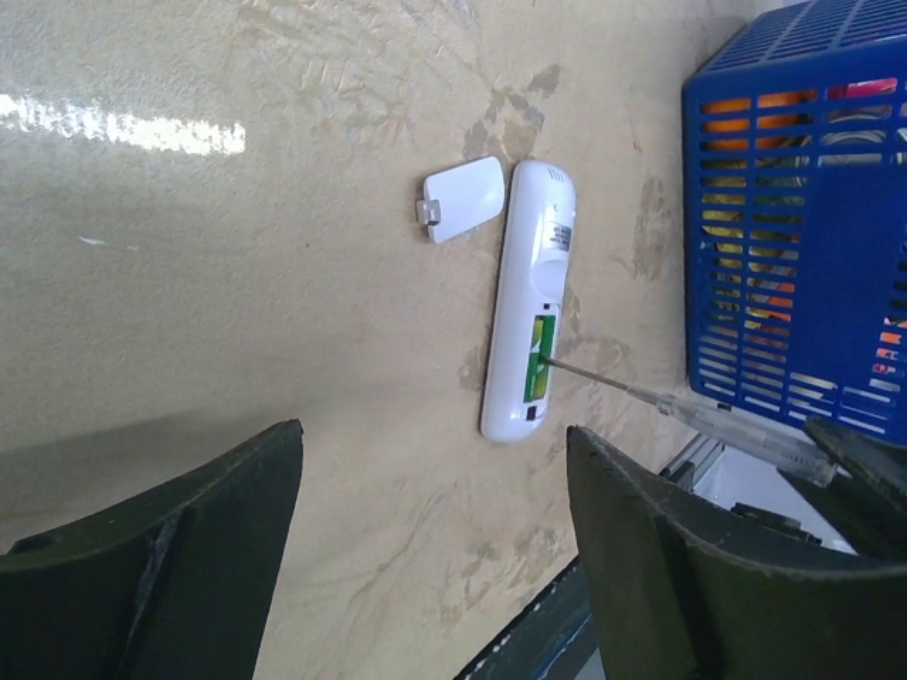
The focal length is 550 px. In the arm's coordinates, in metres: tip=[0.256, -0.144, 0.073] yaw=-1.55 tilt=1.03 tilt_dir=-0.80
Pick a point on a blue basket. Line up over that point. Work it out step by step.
Blue basket: pixel (795, 114)
Spot straight below the gripper: (288, 389)
Offset right in the picture: about 0.374 m
Offset up in the picture: about 0.135 m
Picture right, in the arm's axes = (cos(yaw), sin(yaw)) = (cos(-1.55), sin(-1.55)) = (0.021, -1.000)
Picture up, in the arm's axes = (-sin(yaw), cos(yaw)) = (1.000, 0.021)
Move = offset right * picture right + offset up * picture up = 0.374 * (0.021, -1.000) + 0.135 * (1.000, 0.021) = (0.143, -0.371) m
Target = tip + move = (0.256, -0.144) + (0.143, -0.371) = (0.399, -0.515) m
Length of the move = sqrt(0.143^2 + (-0.371)^2) = 0.398 m
Lined up already (within 0.02 m)? 0.398 >= 0.02, so no
